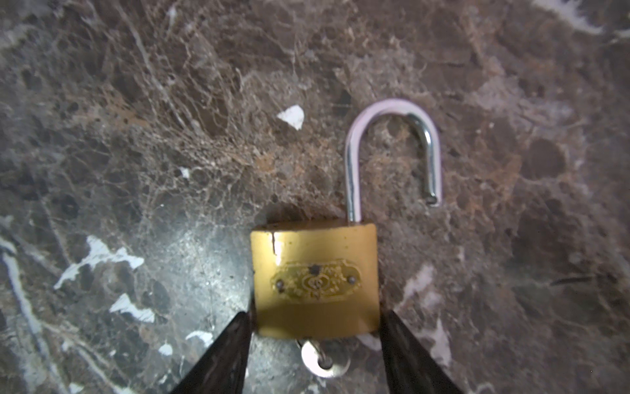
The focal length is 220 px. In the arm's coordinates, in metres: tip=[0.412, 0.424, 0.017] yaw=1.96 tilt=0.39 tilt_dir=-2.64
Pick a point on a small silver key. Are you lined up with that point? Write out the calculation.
Small silver key: at (320, 361)
Going straight down, the gripper lands at: (311, 324)
Gap right in the image ≈ 0.004 m
Gap up in the image ≈ -0.015 m
Image right, in the arm's axes = (cos(yaw), sin(yaw)) = (cos(1.96), sin(1.96)) = (-0.379, 0.925)
Image up, in the arm's axes = (-sin(yaw), cos(yaw)) = (-0.925, -0.379)
Move = gap right × image right + gap up × image up = 0.004 × (-0.379, 0.925) + (-0.015) × (-0.925, -0.379) = (0.012, 0.009) m
Target = tip + move = (0.412, 0.424) + (0.012, 0.009) = (0.424, 0.433) m
Length of the move = √(0.012² + 0.009²) = 0.015 m
Lined up (within 0.02 m)? 0.015 < 0.02, so yes
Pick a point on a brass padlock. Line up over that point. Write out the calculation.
Brass padlock: at (315, 279)
Going straight down, the gripper lands at: (311, 324)
Gap right in the image ≈ 0.003 m
Gap up in the image ≈ 0.023 m
Image right, in the arm's axes = (cos(yaw), sin(yaw)) = (cos(1.96), sin(1.96)) = (-0.379, 0.925)
Image up, in the arm's axes = (-sin(yaw), cos(yaw)) = (-0.925, -0.379)
Move = gap right × image right + gap up × image up = 0.003 × (-0.379, 0.925) + 0.023 × (-0.925, -0.379) = (-0.022, -0.006) m
Target = tip + move = (0.412, 0.424) + (-0.022, -0.006) = (0.390, 0.418) m
Length of the move = √((-0.022)² + (-0.006)²) = 0.023 m
Lined up already (within 0.02 m)? 0.023 ≥ 0.02, so no
